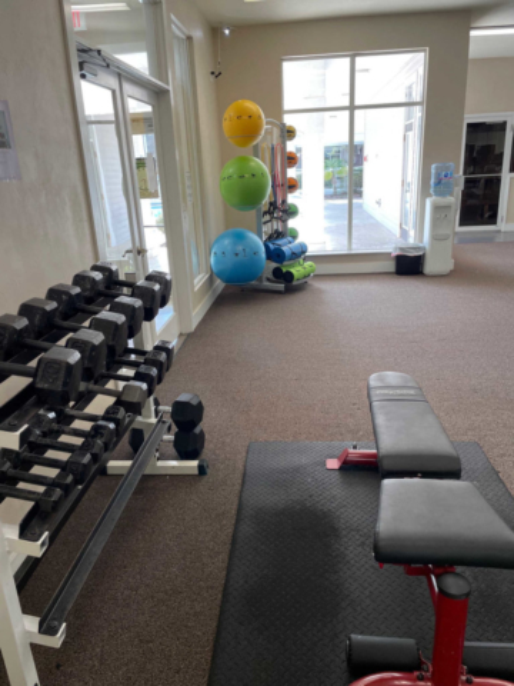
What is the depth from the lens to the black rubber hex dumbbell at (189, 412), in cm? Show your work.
Edge pixels: (187, 393), (187, 432)
True size across the view ~ 19.4 cm
Size in the image = 432 - 393 = 39 px
Focal length ~ 490 px
Distance from the camera = focal length * true size / size in the image = 490 * 19.4 / 39 = 243.7 cm
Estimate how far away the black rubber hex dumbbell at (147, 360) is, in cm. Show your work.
Edge pixels: (115, 359), (162, 382)
True size across the view ~ 19.2 cm
Size in the image = sqrt((162 - 115)**2 + (382 - 359)**2) = 52 px
Distance from the camera = focal length * true size / size in the image = 490 * 19.2 / 52 = 180.9 cm
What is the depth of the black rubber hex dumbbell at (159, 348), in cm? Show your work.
Edge pixels: (129, 346), (170, 368)
True size across the view ~ 18.7 cm
Size in the image = sqrt((170 - 129)**2 + (368 - 346)**2) = 47 px
Distance from the camera = focal length * true size / size in the image = 490 * 18.7 / 47 = 195.0 cm
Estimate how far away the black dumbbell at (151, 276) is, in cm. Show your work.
Edge pixels: (91, 265), (171, 294)
True size across the view ~ 34.4 cm
Size in the image = sqrt((171 - 91)**2 + (294 - 265)**2) = 85 px
Distance from the camera = focal length * true size / size in the image = 490 * 34.4 / 85 = 198.3 cm
